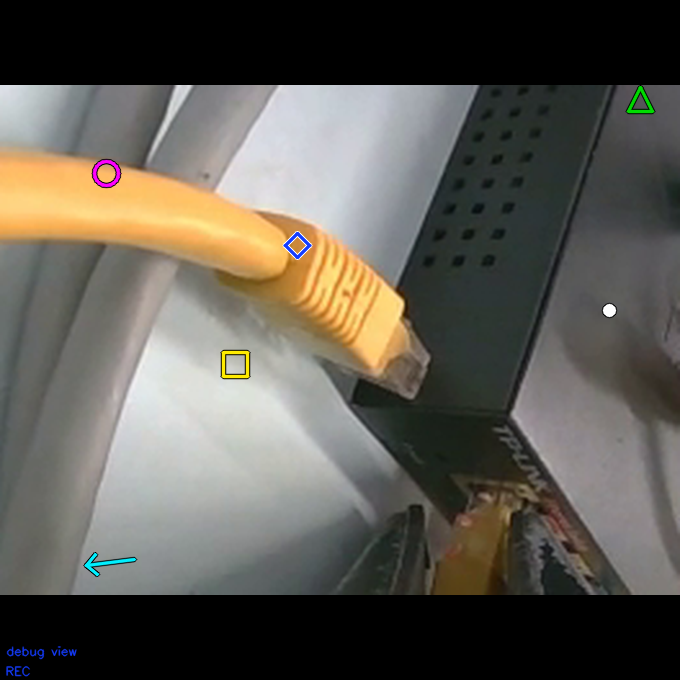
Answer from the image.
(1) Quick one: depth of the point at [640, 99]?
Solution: 0.181 m.
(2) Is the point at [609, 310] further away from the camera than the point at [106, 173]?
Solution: yes
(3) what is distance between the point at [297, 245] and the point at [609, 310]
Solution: About 0.077 m, straight-line.
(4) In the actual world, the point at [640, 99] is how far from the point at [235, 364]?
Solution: Roughly 0.093 m.
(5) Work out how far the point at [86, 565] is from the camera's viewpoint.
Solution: It's 0.114 m away.
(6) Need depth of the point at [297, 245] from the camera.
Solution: About 0.112 m.
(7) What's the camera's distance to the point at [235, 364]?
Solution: The point at [235, 364] sits about 0.134 m away.
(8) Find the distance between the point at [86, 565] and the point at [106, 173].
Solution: Just about 0.047 m.
